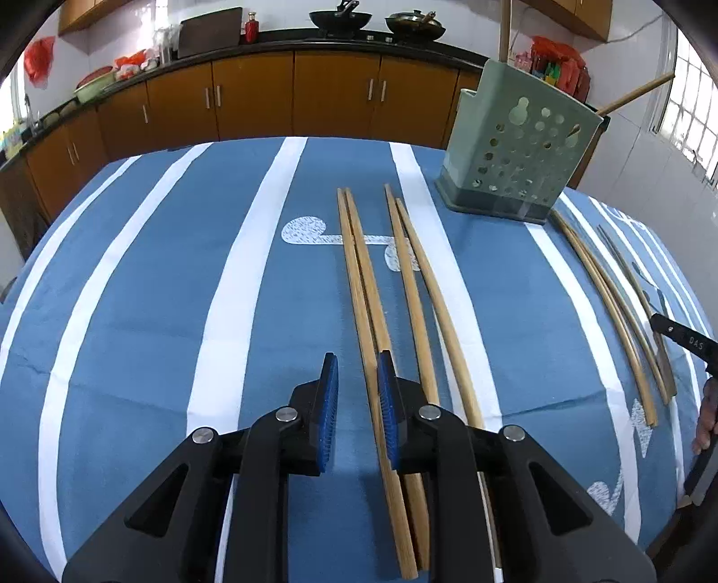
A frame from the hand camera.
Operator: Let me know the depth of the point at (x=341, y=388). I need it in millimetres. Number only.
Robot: 126
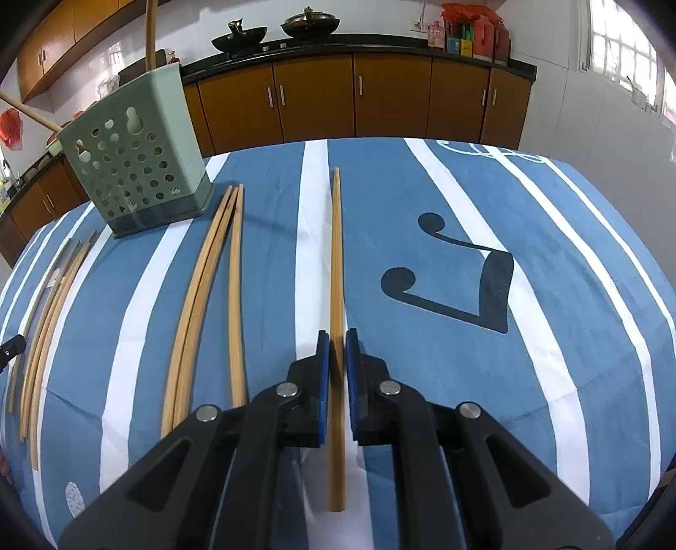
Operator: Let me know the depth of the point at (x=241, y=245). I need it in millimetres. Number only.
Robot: 182
